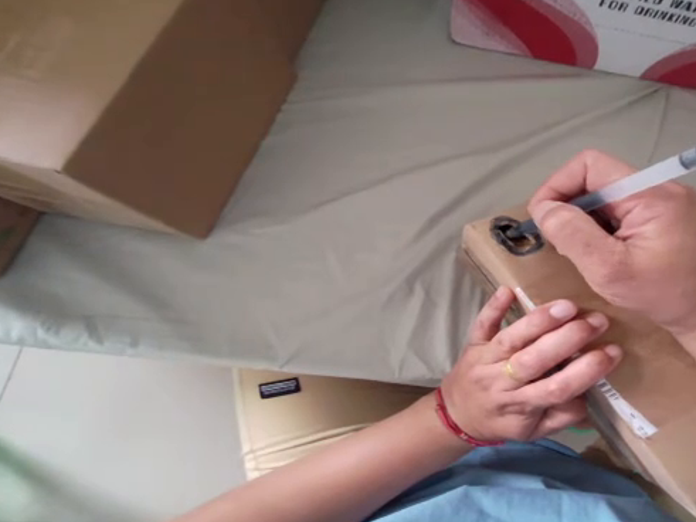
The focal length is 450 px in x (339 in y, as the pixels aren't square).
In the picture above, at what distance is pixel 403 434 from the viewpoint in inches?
11.94

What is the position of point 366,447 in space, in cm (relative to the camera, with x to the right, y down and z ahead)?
(1.2, 16.4, 30.5)

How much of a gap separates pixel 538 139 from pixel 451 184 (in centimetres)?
9.9

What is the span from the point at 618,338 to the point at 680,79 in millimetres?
369

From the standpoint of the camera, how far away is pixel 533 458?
0.363 metres

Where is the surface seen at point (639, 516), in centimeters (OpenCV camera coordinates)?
(19.4, 23.6, 25.4)

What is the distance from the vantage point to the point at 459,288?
354 mm

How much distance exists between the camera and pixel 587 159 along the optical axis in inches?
7.11

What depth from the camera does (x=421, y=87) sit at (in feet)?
1.363

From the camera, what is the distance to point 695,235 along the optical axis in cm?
15.8

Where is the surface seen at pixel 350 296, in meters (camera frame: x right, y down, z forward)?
(0.005, 0.037, 0.370)

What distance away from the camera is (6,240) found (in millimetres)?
412

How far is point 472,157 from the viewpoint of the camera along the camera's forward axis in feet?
1.266

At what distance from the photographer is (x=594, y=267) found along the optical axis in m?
0.172
